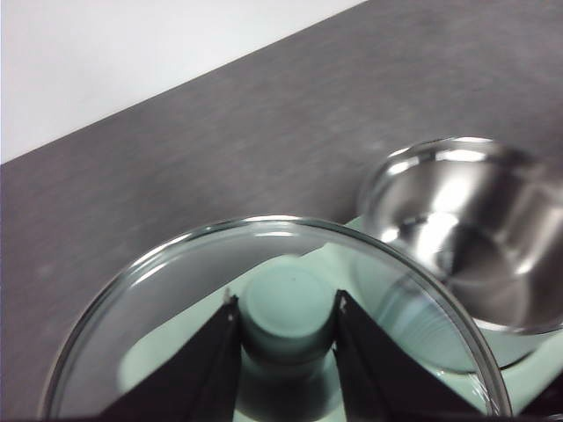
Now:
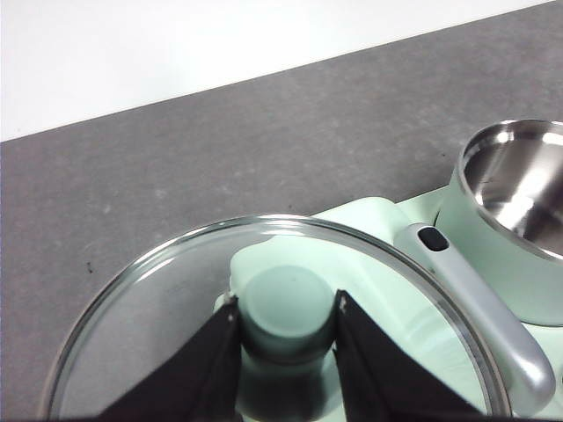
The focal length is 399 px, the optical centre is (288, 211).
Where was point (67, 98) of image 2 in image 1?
out of view
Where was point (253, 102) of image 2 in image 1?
[143, 133]
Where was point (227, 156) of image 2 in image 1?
[119, 209]
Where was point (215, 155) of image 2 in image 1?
[105, 209]
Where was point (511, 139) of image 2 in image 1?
[418, 167]
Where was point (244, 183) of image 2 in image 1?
[144, 240]
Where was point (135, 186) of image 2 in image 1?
[11, 270]
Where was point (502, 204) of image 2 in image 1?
[421, 226]
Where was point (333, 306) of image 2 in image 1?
on the gripper
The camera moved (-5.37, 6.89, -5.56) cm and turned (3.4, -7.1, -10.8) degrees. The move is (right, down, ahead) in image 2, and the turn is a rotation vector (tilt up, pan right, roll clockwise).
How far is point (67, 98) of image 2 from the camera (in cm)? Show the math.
Same point in image 1: out of view, so can't triangulate
Estimated depth: about 56.8 cm
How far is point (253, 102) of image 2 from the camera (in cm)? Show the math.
Same point in image 1: (143, 133)
Lens distortion: small
Corrected for the turn = (143, 133) rotated by (-3.4, 7.1, 10.8) degrees = (212, 139)
Parallax in x = 212 - 253 = -41 px
Pixels from centre = 212 - 288 = -76 px
Depth = (focal length * move right - pixels from centre * move ahead) / parallax = (399 * (-5.37) - (-76) * (-5.56)) / (-41) = (-2142.63 - 422.56) / (-41) = -2565.19 / (-41) = 62.6 cm
